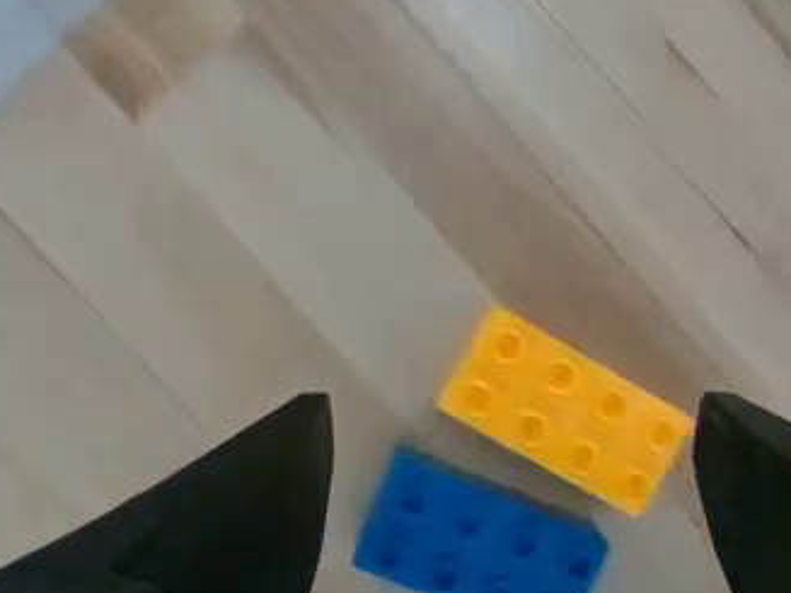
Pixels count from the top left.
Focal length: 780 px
If you slide a card upward over the picture from the bottom, which of the yellow block at x=567, y=412 or the blue block at x=482, y=545 disappears sooner? Answer: the blue block
Is the yellow block at x=567, y=412 lost if only the left half of the frame is kept? Answer: yes
